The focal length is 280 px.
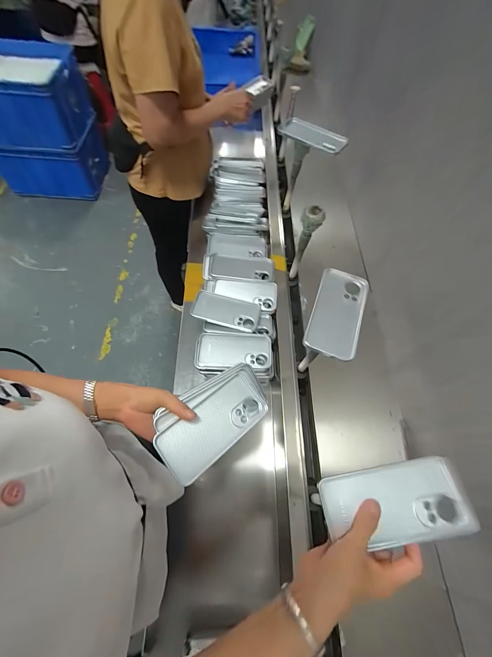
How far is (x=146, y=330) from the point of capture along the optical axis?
1.561 metres

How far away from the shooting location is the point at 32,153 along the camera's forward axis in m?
1.670

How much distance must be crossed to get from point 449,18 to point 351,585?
3.452 feet

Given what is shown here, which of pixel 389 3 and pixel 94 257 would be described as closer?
pixel 389 3

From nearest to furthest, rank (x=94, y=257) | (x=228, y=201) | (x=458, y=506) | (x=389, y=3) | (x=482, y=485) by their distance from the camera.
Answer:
(x=458, y=506), (x=482, y=485), (x=389, y=3), (x=228, y=201), (x=94, y=257)

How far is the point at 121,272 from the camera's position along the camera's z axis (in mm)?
1714

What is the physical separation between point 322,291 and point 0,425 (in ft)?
1.473

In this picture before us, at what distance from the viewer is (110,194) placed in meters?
2.007

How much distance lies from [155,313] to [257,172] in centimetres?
95.0

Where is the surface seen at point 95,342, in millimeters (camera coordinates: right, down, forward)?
(-841, 68, 1531)

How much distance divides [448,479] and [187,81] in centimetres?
95.8

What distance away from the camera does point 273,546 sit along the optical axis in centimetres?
75.3

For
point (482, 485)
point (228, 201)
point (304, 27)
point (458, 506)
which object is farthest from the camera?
point (304, 27)

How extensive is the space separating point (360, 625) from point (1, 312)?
1970 millimetres

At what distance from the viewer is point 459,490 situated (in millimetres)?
345

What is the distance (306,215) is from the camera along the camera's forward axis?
56.6cm

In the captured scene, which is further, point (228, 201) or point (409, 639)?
point (228, 201)

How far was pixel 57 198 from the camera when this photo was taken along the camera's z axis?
1918mm

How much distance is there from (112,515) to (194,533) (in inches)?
27.18

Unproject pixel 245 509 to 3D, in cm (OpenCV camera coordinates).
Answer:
(-0.5, 51.7, 82.8)

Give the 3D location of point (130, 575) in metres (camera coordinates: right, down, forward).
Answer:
(-0.096, 0.201, 0.233)

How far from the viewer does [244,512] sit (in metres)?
0.826

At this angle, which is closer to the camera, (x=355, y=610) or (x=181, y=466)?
(x=181, y=466)
